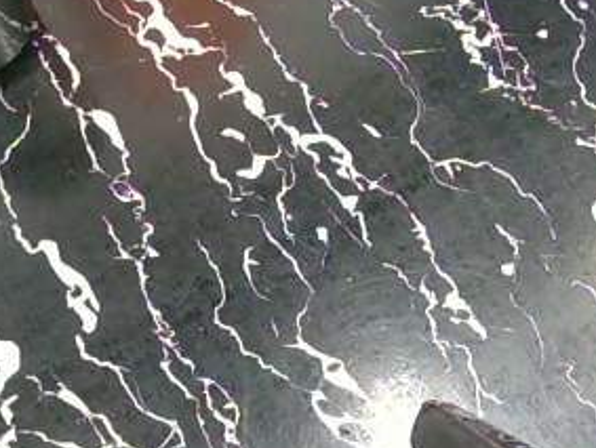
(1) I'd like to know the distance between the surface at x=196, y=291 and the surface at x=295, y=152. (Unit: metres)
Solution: about 0.087 metres
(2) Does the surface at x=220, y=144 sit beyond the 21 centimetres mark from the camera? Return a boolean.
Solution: true
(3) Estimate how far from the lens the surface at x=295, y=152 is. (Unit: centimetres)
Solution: about 42.3 centimetres
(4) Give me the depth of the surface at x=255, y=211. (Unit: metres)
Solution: about 0.413 metres
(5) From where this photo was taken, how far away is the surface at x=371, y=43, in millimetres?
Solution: about 443 millimetres
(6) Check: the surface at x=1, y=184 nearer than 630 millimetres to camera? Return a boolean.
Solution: true
